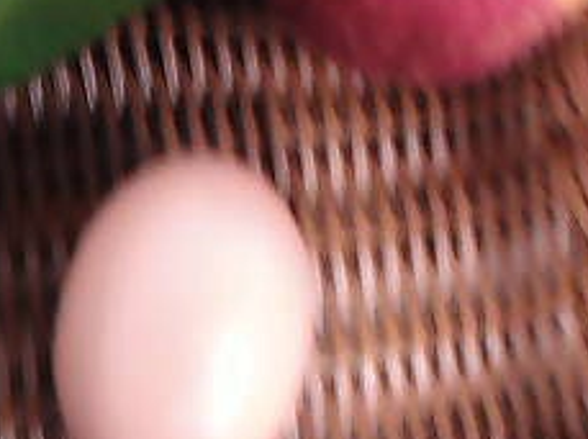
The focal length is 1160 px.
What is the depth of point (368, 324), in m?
0.229
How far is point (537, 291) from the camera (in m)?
0.234
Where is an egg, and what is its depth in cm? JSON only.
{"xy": [188, 291], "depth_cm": 18.7}
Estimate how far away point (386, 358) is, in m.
0.229
